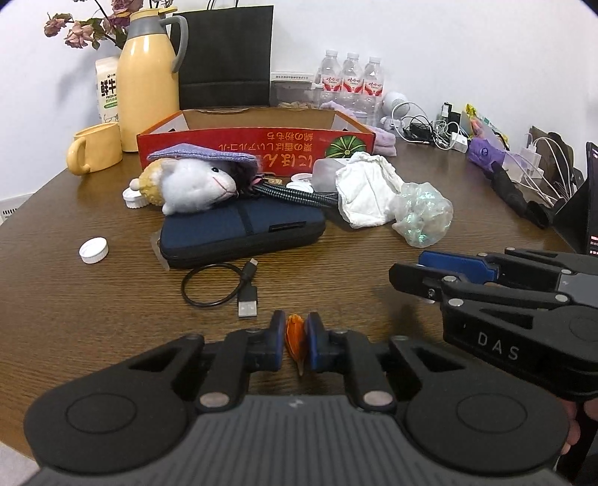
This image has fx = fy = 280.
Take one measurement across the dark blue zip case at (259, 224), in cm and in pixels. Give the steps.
True span ≈ 14.1 cm
Edge pixels: (158, 244), (323, 212)
Span in the image = √((323 − 158)² + (244 − 212)²) = 168 px
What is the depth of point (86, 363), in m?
0.129
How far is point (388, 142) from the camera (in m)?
0.496
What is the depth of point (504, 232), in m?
0.305
